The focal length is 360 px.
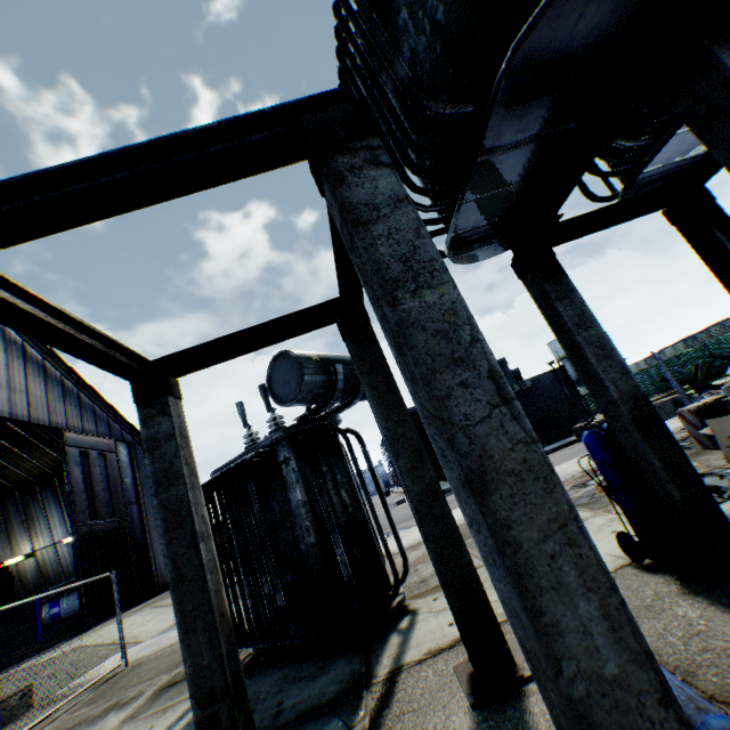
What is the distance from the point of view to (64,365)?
75.4 ft

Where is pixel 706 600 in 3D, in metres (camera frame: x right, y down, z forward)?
(2.63, 1.82, 2.81)

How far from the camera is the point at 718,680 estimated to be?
2.10m

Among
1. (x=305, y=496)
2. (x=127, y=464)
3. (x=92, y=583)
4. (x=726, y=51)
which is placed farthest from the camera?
(x=127, y=464)

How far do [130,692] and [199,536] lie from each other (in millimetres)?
6140

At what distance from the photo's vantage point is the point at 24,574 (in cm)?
2733

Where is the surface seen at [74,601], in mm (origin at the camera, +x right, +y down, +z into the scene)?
(-19100, 15573, 24016)

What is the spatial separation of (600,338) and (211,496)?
224 inches

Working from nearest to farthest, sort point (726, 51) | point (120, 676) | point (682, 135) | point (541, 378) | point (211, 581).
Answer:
point (726, 51)
point (211, 581)
point (682, 135)
point (120, 676)
point (541, 378)

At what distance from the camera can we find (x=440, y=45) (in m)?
3.18

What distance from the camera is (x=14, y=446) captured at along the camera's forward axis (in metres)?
25.6

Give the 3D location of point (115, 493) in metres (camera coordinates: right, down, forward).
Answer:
(-15.94, 8.21, 23.34)

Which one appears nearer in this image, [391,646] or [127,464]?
[391,646]

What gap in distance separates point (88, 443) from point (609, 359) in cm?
2759

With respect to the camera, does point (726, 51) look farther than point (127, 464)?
No

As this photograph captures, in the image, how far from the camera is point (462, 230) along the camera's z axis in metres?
3.93

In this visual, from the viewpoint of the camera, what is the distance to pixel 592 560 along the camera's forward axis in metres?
1.19

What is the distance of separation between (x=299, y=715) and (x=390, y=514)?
2.65m

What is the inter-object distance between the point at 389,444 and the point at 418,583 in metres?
4.03

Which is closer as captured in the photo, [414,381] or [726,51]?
[414,381]

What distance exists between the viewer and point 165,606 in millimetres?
16781

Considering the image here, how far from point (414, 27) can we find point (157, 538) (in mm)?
31670

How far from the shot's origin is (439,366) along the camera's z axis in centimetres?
141
